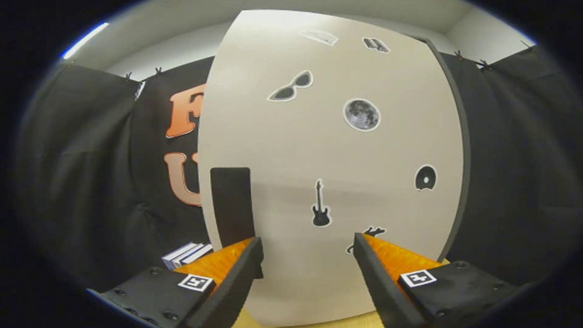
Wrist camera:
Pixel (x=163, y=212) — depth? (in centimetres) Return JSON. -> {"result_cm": 78.0}
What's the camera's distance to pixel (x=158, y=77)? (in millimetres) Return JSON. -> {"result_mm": 760}
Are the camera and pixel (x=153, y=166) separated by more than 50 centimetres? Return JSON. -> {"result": true}
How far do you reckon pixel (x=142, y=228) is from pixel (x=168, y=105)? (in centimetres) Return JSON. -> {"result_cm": 69.0}
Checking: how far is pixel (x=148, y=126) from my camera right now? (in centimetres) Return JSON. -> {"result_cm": 76.7}
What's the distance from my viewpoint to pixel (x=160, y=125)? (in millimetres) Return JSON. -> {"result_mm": 756}
